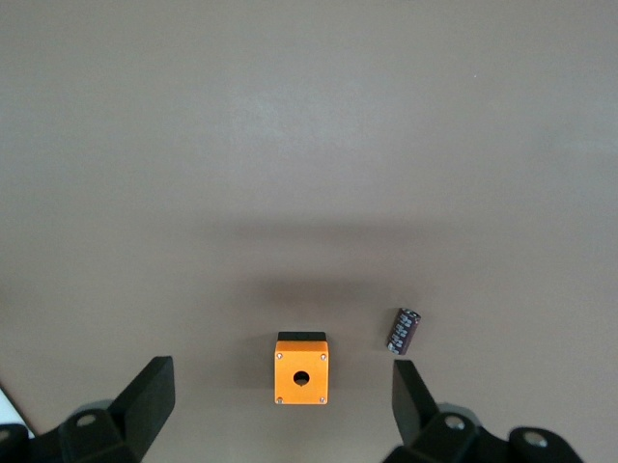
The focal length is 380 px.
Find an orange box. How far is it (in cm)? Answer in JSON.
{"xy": [301, 356], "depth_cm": 50.0}
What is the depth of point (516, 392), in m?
0.581
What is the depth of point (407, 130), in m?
0.508
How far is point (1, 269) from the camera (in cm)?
53.1
